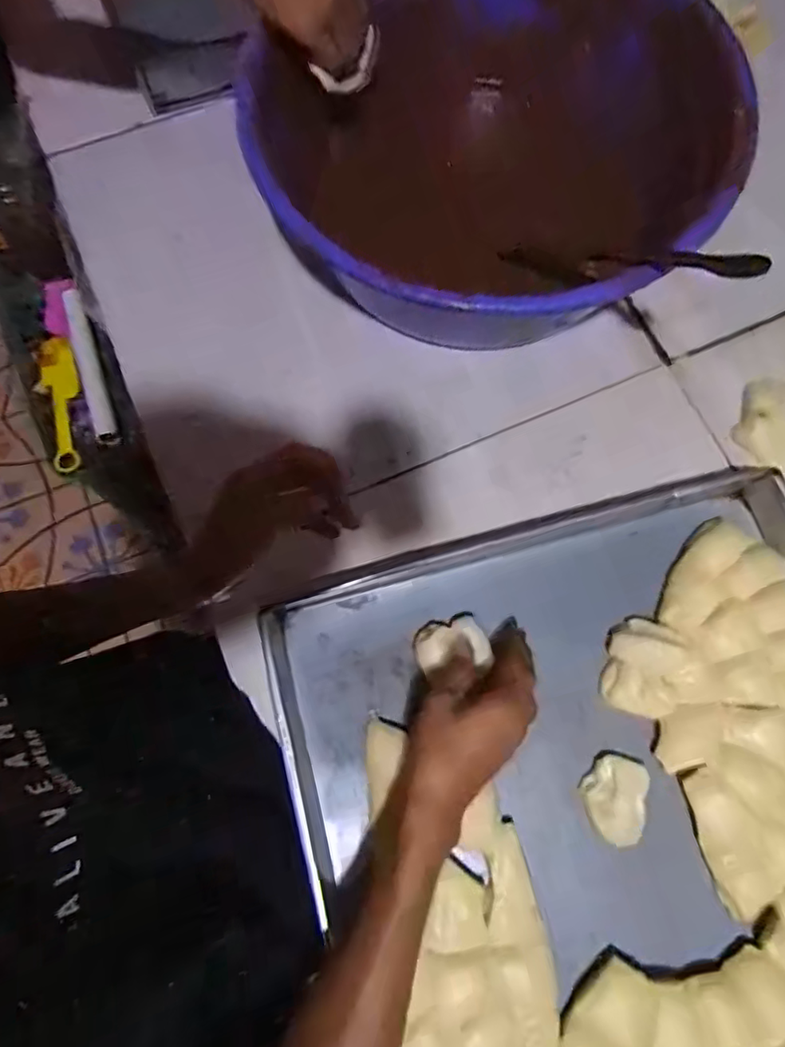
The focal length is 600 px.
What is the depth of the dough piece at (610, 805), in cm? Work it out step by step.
Endpoints: (616, 753), (617, 848)
Physical size: about 7.3 cm
Size in the image = sqrt((617 - 616)^2 + (848 - 753)^2) = 95 px
Depth = focal length * physical size / size in the image = 600 * 7.3 / 95 = 46.1 cm
